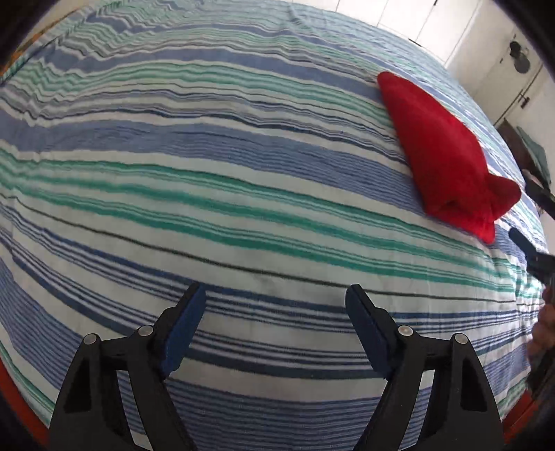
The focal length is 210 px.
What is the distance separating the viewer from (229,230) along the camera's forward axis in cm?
15.2

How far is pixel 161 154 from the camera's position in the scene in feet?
0.573

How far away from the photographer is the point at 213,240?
147 mm

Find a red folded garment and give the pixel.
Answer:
(441, 153)

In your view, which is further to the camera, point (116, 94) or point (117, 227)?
point (116, 94)

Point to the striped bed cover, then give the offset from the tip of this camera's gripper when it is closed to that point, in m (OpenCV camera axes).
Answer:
(208, 180), offset (-0.056, -0.076, 0.038)

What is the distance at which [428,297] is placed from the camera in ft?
0.492

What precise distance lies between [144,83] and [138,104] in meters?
0.066

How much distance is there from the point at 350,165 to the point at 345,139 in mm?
40

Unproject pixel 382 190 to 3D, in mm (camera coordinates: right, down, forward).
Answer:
(106, -39, 190)

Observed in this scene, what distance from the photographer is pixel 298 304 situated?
0.137 metres

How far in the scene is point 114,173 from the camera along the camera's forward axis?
0.160 meters

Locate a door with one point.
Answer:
(513, 69)

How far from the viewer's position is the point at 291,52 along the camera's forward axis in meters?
0.319

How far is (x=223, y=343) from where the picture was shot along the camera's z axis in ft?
0.391

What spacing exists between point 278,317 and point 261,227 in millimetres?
66

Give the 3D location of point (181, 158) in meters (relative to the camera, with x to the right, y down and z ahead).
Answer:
(-0.087, -0.066, 0.175)

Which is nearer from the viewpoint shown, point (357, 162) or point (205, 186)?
point (205, 186)

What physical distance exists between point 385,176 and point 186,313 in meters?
0.216

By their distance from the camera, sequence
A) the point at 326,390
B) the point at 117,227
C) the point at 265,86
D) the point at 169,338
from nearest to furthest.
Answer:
the point at 169,338, the point at 326,390, the point at 117,227, the point at 265,86
